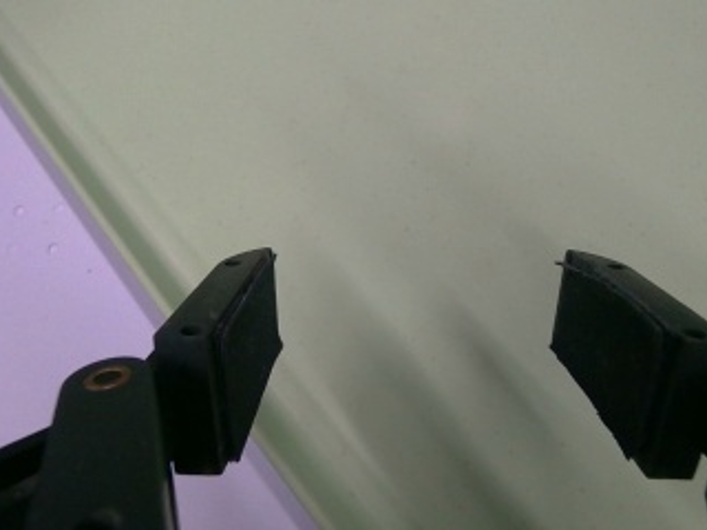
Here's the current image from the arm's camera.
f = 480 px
Please report the distance between the lens and the spot at pixel (222, 376).
approx. 2.9 inches
What is the distance between the camera and the spot at pixel (91, 367)?
approx. 2.9 inches
Depth of the spot at pixel (180, 407) from the viewer?
approx. 2.8 inches
What distance separates the spot at pixel (617, 115) from the camera?
approx. 5.9 inches
Depth estimate for the spot at pixel (345, 153), please.
approx. 6.3 inches
Tell me how far into the scene the spot at pixel (359, 151) sits, measured from the camera.
approx. 6.3 inches
Camera distance of the spot at pixel (45, 319)?
approx. 6.1 inches
